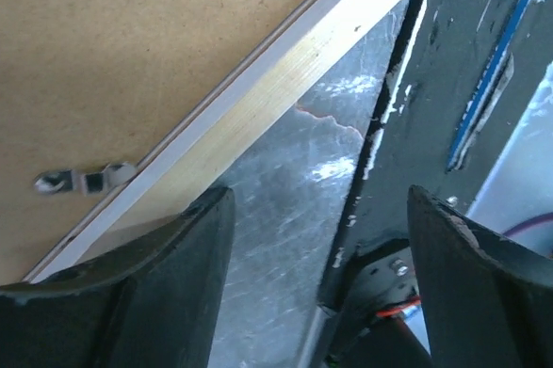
* **lateral correction for the brown backing board located at (93, 17):** left
